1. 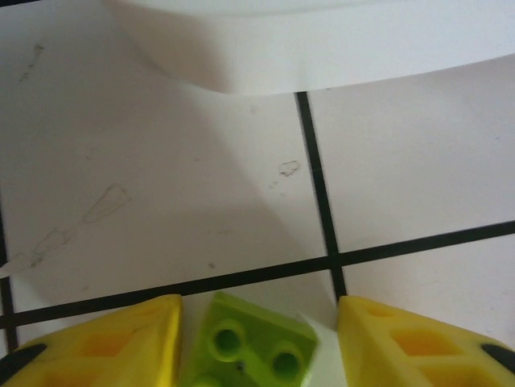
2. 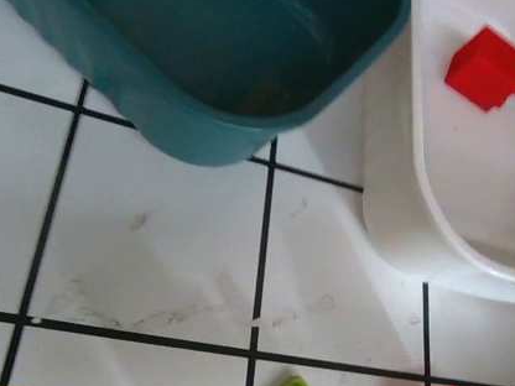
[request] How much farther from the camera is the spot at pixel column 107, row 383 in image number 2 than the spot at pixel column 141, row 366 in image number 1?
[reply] 13.5 centimetres.
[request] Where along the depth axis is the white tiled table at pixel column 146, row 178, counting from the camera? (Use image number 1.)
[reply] About 9.7 centimetres.
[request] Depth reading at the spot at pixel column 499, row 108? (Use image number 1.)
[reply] About 9.8 centimetres.
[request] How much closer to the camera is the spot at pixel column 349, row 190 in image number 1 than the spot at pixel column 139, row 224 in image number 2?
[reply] 12.9 centimetres.
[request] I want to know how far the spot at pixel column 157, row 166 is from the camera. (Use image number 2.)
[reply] About 24.0 centimetres.
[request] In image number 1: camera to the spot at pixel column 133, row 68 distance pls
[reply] About 10.0 centimetres.
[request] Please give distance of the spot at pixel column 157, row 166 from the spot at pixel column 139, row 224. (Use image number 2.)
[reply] About 3.1 centimetres.
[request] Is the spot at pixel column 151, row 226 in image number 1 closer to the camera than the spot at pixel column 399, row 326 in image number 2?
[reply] Yes.
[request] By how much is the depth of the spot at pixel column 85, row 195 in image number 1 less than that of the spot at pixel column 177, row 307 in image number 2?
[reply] 12.0 centimetres.
